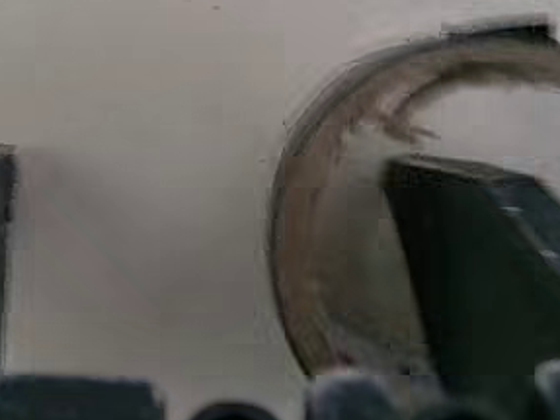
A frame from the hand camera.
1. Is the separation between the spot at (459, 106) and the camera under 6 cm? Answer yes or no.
no
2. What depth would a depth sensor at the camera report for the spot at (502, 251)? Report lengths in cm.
8.4
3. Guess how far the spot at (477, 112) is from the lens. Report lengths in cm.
11.2
